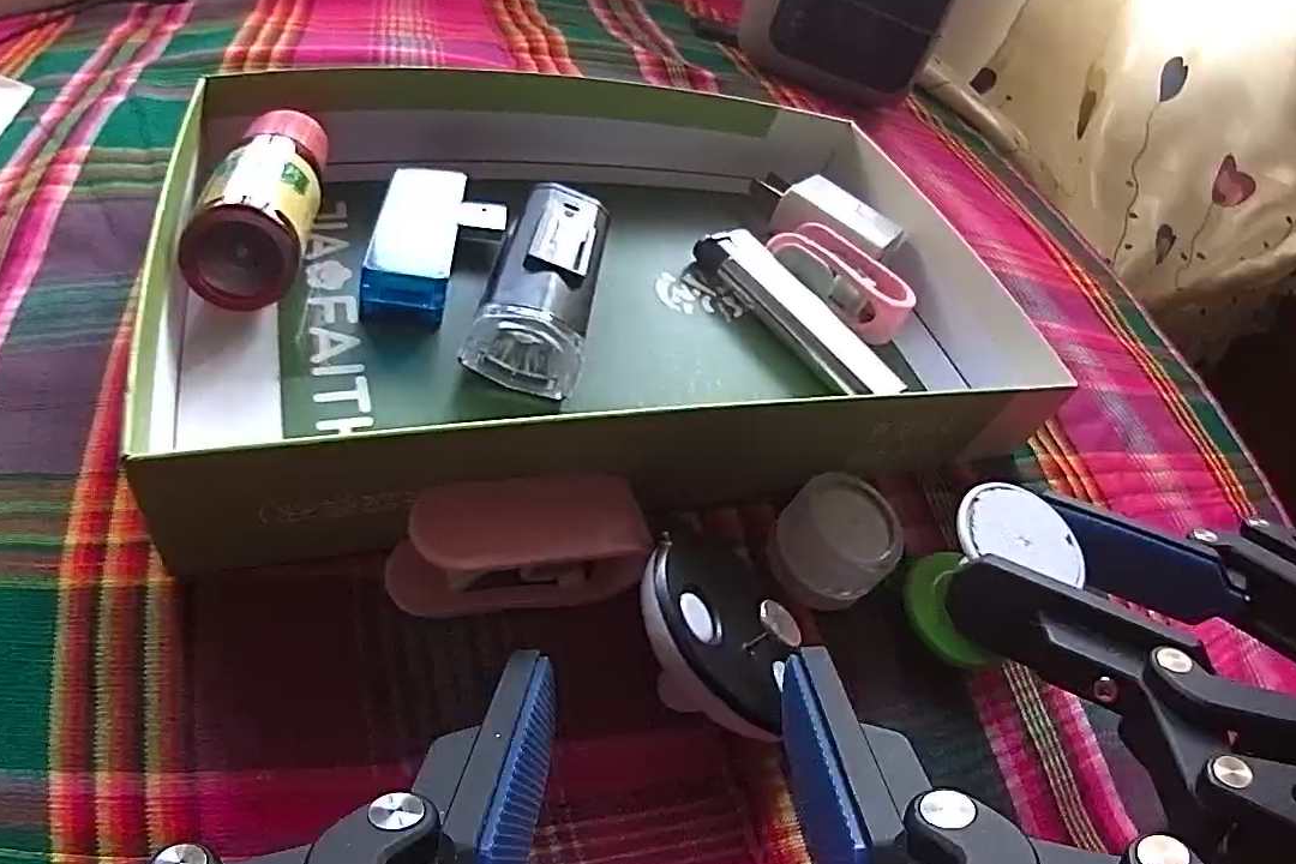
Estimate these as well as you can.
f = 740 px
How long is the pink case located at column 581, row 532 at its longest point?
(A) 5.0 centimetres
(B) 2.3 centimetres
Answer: A
